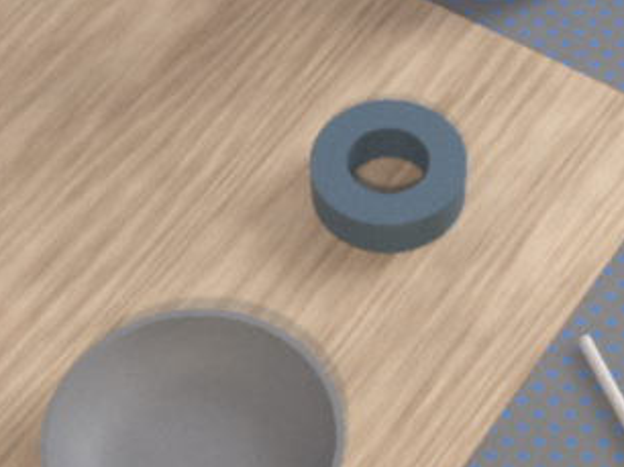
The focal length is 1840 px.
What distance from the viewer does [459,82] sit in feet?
2.47

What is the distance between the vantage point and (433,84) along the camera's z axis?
0.75m

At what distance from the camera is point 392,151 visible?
0.73 metres

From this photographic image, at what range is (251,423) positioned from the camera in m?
0.66

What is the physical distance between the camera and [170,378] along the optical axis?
0.67 metres

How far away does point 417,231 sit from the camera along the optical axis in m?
0.70

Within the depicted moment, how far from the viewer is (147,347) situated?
2.191 feet

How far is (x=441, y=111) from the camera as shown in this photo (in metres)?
0.74
